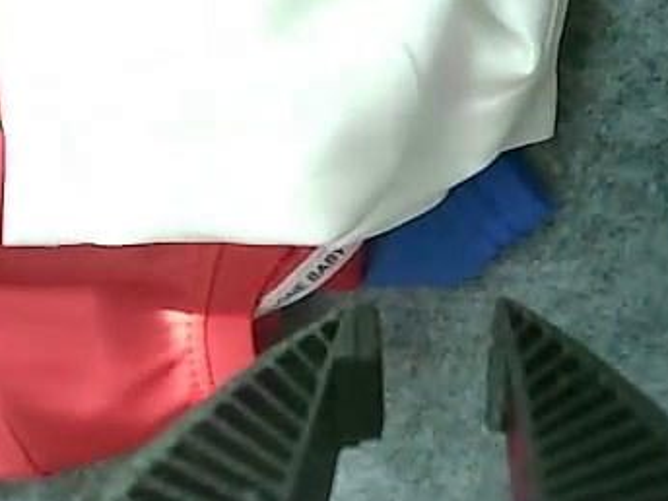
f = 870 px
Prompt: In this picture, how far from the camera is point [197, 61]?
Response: Point [197, 61] sits about 7.0 inches away.

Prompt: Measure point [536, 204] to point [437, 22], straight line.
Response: Around 2.9 inches, point to point.

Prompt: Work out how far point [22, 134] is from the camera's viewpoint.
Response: Maybe 7.8 inches.

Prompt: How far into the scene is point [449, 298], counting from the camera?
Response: The depth is 9.6 inches.

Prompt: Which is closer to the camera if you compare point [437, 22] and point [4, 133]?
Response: point [437, 22]

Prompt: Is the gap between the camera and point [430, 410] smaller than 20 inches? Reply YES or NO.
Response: YES

